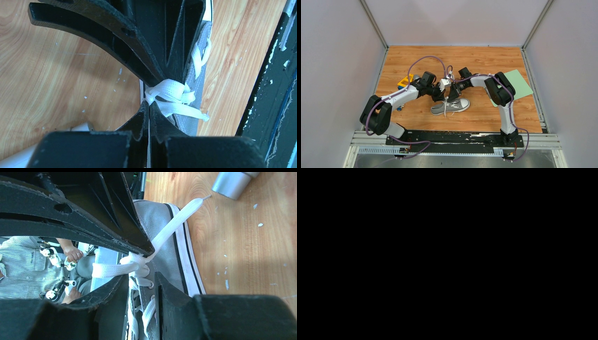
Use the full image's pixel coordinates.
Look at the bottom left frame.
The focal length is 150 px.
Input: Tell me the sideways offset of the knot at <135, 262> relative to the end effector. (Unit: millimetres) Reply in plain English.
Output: Should be 5mm to the left.
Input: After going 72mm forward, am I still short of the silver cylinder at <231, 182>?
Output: No
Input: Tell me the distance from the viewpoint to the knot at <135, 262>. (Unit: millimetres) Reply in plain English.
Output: About 133mm.
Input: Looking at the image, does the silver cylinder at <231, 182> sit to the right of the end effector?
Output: Yes
